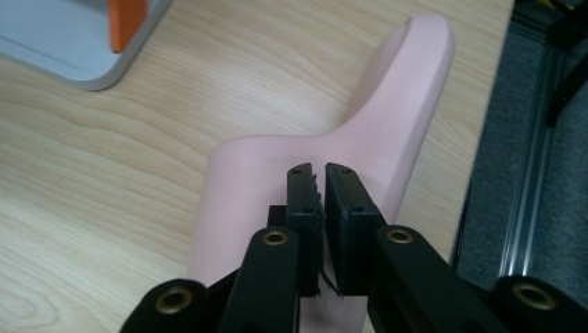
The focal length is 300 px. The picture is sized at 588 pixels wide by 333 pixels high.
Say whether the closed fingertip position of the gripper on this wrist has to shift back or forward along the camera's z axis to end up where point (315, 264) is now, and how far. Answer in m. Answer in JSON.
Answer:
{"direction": "back", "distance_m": 0.034}

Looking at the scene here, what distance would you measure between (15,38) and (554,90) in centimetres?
139.0

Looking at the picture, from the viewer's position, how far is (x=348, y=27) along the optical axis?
10.04 inches

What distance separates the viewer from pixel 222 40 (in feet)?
0.781

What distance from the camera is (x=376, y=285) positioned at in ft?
0.244

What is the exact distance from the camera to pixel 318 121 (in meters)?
0.229

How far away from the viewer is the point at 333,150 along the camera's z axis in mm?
168

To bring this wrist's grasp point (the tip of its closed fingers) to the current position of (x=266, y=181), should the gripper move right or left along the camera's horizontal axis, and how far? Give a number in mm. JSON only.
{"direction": "left", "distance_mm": 23}

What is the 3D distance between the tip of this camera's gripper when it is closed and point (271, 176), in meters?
0.059

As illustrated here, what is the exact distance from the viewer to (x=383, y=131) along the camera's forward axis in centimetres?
16.6

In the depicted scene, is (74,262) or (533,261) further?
(533,261)

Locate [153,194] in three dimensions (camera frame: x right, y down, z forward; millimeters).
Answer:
(-94, 19, 201)

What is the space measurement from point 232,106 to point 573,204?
1.166 meters

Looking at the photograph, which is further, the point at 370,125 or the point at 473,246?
the point at 473,246

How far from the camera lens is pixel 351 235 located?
0.251ft

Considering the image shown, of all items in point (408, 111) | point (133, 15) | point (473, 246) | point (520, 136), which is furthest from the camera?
point (520, 136)

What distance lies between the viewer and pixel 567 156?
97.7cm

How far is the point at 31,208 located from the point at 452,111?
0.310 metres

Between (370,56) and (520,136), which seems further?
(520,136)

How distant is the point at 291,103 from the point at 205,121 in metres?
0.065

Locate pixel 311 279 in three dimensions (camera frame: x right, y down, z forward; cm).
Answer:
(0.5, 3.0, 7.9)

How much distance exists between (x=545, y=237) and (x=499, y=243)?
0.150 m

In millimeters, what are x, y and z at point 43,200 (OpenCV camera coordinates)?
(-161, 22, 193)

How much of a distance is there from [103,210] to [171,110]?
3.19 inches

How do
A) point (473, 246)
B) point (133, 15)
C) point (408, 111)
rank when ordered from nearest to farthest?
1. point (408, 111)
2. point (133, 15)
3. point (473, 246)

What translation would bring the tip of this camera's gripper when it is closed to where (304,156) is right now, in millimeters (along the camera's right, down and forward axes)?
(-3, -12, 57)

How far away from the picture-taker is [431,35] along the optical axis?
7.14 inches
